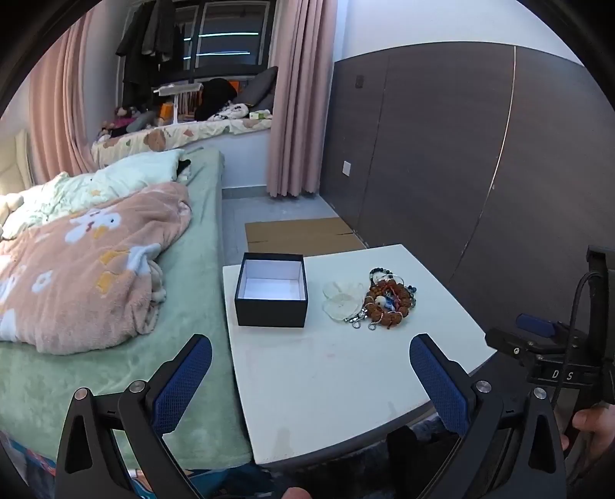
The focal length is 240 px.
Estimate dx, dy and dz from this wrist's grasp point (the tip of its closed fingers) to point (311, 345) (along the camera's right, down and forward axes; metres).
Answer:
(0.004, 0.081, 0.205)

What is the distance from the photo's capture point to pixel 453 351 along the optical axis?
1.084ft

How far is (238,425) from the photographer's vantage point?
0.754 ft

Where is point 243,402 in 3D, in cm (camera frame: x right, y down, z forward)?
(-8.1, 16.8, 25.2)

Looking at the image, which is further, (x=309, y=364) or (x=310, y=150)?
(x=310, y=150)

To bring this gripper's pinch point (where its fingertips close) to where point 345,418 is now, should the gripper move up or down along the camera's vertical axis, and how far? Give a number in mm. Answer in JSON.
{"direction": "down", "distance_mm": 152}

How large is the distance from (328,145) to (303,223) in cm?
68.7

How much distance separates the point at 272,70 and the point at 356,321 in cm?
208.4

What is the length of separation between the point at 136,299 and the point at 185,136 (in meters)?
1.594

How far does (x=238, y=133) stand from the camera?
1490mm

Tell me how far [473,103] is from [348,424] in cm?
97.7

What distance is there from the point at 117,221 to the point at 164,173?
0.405m

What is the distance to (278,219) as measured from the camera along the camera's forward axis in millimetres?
1585

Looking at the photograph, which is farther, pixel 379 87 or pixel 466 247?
pixel 379 87

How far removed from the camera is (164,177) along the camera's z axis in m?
0.705

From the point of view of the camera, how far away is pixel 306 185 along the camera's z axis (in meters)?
1.848

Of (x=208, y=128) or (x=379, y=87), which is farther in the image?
(x=208, y=128)

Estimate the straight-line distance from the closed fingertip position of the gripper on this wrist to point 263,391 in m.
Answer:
0.194

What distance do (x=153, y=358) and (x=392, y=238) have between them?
3.710 feet

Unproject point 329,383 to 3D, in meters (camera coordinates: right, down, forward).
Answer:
(0.028, 0.155, 0.288)

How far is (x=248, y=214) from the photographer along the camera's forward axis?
161.0 cm

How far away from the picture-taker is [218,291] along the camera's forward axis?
41.3 centimetres

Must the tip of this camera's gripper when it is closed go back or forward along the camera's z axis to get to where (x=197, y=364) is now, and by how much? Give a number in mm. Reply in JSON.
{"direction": "back", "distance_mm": 41}

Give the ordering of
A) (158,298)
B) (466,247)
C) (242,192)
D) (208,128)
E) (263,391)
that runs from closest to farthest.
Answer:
(263,391) < (158,298) < (466,247) < (208,128) < (242,192)

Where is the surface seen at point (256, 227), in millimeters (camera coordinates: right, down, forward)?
(-337, -257, 1475)

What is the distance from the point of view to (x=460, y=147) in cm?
65.5

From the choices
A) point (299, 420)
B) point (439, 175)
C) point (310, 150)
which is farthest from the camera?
point (310, 150)
